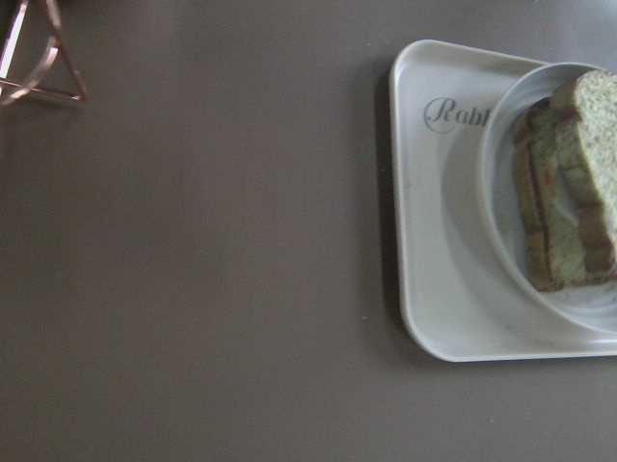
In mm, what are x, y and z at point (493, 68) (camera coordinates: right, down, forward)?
(140, -125, 339)

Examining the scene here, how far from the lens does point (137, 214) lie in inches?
10.84

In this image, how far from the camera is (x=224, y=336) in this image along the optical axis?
10.81 inches

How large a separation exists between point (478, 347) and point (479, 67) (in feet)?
0.676

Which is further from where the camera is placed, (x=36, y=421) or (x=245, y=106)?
(x=245, y=106)

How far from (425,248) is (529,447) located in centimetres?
14.8

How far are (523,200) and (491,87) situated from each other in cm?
9.1

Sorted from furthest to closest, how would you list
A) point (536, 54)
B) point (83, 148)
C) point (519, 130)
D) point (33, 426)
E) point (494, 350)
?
point (536, 54) → point (519, 130) → point (494, 350) → point (83, 148) → point (33, 426)

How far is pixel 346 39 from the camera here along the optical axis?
1.059ft

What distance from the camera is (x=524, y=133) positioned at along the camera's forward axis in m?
0.317

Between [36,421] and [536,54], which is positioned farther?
[536,54]

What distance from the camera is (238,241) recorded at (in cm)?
28.3

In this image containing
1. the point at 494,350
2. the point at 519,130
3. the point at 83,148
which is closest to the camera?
the point at 83,148

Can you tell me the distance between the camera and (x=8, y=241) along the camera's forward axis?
0.854ft

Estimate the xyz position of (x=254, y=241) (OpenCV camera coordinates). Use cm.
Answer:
(-3.4, 0.5, 28.5)

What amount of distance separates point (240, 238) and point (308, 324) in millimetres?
70

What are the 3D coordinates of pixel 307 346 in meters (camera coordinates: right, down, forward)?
(-0.001, 0.072, 0.283)

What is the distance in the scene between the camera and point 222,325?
0.903 ft

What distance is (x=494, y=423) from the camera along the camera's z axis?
0.966 ft

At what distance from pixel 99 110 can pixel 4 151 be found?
6.0cm

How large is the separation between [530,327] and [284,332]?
16.9 centimetres

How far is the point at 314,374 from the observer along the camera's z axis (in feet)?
0.921
